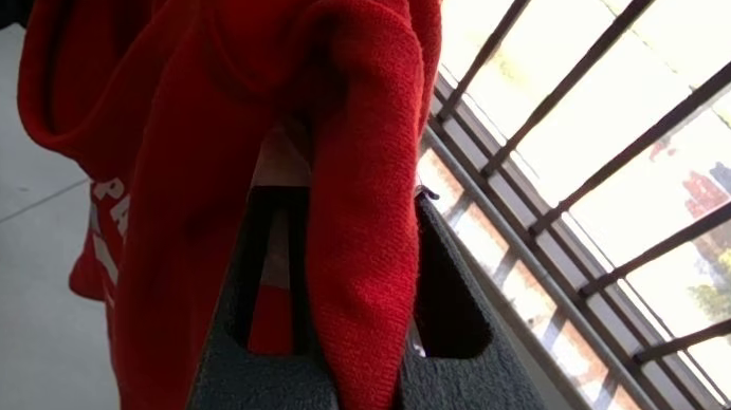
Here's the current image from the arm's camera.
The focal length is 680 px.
depth reading for the point at x=257, y=143 - 12cm.
depth reading for the point at x=255, y=101 - 11cm.
the point at x=6, y=272 z-depth - 127cm.
distance from the point at x=32, y=293 to the point at x=257, y=143 - 131cm.
d(the point at x=255, y=101, the point at x=22, y=338) - 130cm.
depth to the point at x=22, y=338 - 122cm.
the point at x=12, y=5–the point at x=611, y=318 distance - 103cm.
viewer distance to the point at x=32, y=293 - 126cm.
